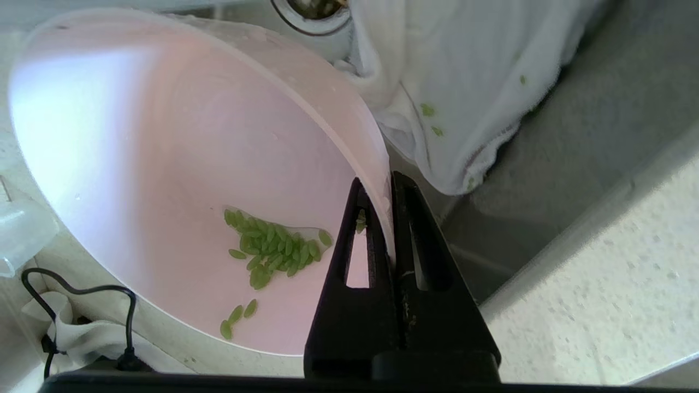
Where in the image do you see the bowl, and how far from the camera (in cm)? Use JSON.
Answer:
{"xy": [181, 174], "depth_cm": 18.2}

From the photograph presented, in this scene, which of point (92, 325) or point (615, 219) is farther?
point (92, 325)

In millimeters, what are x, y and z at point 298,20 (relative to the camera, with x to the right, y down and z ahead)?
(-65, -224, 446)

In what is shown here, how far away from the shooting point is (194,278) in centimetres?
18.6

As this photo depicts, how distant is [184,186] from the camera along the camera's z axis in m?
0.185

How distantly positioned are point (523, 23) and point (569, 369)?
0.292 metres

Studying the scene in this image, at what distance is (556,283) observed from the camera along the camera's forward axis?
0.216 m

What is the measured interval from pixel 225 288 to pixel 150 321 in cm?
41.0

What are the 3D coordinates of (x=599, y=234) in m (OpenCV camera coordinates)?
(0.137, 0.021, 0.192)

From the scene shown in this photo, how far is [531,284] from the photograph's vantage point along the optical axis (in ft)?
0.741

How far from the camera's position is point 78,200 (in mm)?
154

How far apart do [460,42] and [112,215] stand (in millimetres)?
337

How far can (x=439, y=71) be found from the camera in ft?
1.242

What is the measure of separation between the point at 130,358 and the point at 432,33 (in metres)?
0.606

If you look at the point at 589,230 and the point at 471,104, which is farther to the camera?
the point at 471,104

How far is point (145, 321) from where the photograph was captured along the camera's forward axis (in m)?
0.516

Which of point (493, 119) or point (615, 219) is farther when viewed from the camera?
point (493, 119)

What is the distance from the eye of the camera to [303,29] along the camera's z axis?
0.452m
